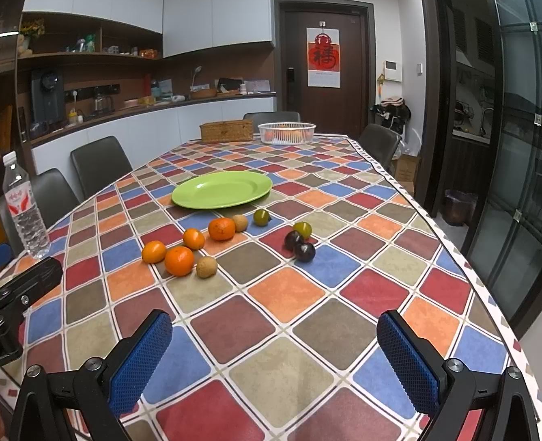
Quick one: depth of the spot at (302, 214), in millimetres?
445 mm
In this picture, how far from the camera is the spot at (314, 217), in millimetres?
433 mm
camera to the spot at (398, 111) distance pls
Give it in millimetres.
1885 mm
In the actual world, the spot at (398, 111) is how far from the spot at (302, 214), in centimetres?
204.9 cm
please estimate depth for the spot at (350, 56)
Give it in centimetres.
209.6 cm
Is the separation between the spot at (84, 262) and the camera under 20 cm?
Nope
